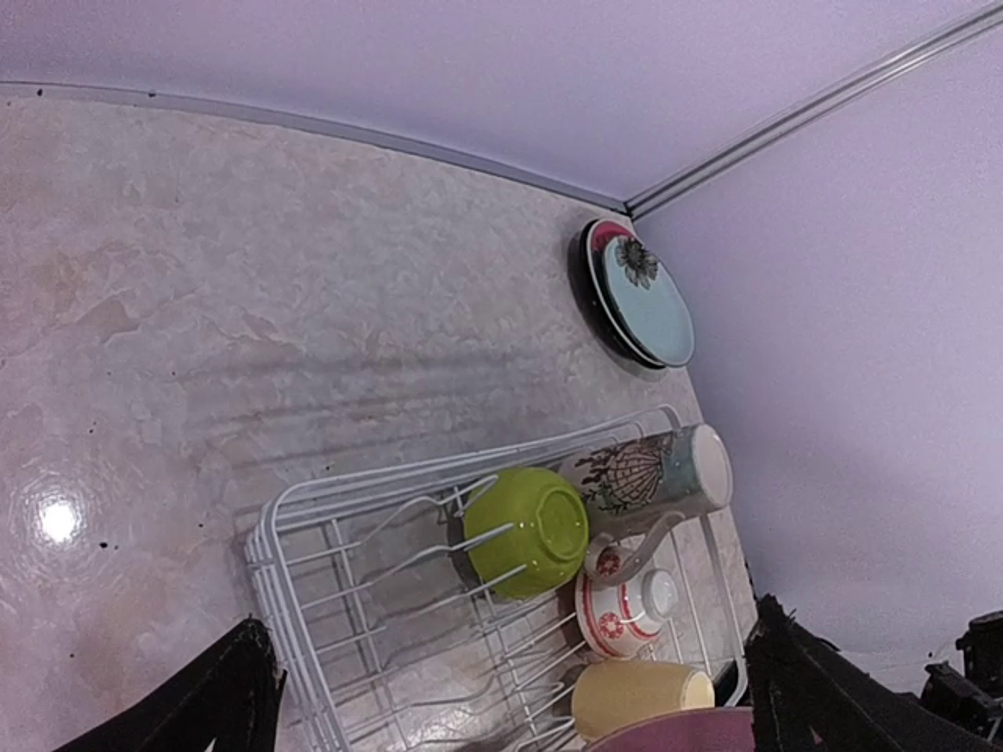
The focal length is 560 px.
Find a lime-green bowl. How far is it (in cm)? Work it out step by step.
Location: (544, 539)
Edges: (525, 467), (525, 597)
Span in the image = 597 − 467 = 130 px
True span ≈ 10.0 cm
Distance from the camera = focal length × true span / span in the image = 560 × 10.0 / 130 = 43.1 cm
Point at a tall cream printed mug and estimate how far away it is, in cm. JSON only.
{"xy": [649, 484], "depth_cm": 43.6}
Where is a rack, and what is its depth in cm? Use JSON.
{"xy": [401, 654], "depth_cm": 36.1}
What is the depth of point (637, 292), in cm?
75.1
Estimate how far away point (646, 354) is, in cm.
68.7
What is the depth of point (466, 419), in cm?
48.5
